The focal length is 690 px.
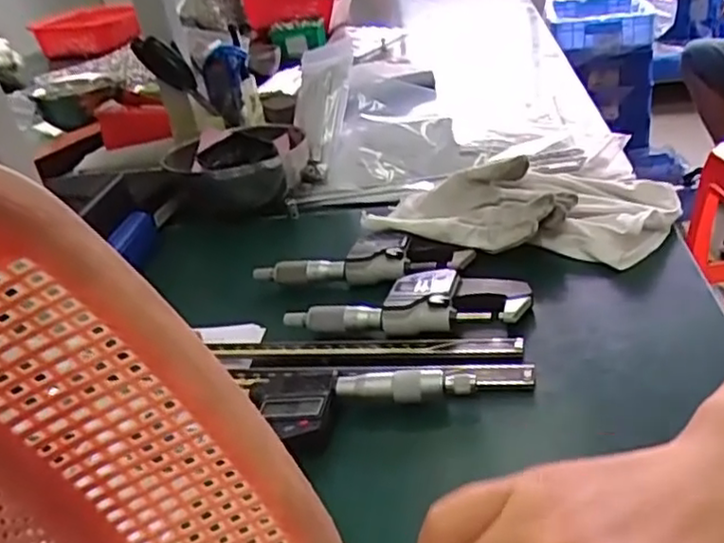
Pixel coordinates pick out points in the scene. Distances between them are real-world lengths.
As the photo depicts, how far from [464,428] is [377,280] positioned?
0.522ft

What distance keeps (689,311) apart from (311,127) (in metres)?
0.454

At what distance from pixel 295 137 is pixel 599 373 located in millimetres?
433

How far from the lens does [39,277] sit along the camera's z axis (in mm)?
221

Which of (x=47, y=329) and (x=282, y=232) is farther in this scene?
(x=282, y=232)

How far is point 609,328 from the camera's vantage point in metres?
0.410

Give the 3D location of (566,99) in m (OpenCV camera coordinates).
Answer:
(0.359, -0.304, 1.172)

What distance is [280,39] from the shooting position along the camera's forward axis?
143.8 centimetres

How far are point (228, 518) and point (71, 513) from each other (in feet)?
0.175

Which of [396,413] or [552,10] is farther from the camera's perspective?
[552,10]

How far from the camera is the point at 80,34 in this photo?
5.641 feet

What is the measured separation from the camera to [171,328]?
24.1 cm

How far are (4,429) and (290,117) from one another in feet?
1.978

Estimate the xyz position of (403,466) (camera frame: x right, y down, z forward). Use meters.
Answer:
(0.022, 0.101, 0.357)

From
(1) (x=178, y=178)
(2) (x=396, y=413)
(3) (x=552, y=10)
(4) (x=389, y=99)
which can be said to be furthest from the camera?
(3) (x=552, y=10)

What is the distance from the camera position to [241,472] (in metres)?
0.261

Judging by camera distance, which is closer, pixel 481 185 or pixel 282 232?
pixel 481 185

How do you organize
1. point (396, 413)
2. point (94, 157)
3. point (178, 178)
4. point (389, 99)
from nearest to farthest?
point (396, 413), point (178, 178), point (389, 99), point (94, 157)

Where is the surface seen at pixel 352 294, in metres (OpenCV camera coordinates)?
(-0.005, 0.017, 0.514)

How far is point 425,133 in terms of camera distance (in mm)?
672

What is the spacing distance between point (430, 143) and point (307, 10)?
3.437ft

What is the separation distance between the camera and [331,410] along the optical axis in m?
0.384

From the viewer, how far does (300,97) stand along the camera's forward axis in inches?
30.56
